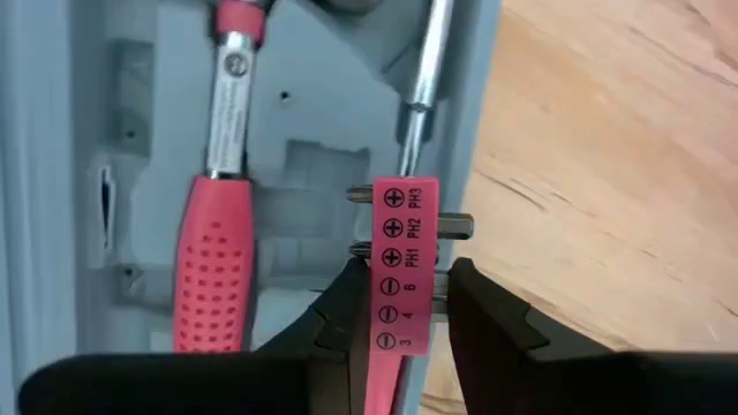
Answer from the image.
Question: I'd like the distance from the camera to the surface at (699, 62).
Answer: That's 0.151 metres.

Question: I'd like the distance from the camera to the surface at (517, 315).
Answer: That's 0.071 metres.

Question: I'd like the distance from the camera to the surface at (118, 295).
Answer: That's 0.124 metres.

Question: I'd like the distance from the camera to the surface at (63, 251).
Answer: That's 0.105 metres.

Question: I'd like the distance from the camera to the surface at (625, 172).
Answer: That's 0.156 metres.

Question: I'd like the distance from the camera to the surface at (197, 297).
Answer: That's 0.116 metres.

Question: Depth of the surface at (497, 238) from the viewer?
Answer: Estimated at 0.154 metres.

